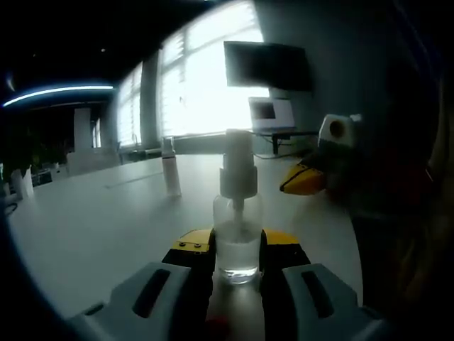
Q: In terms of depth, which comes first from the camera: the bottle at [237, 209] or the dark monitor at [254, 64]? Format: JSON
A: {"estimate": "bottle"}
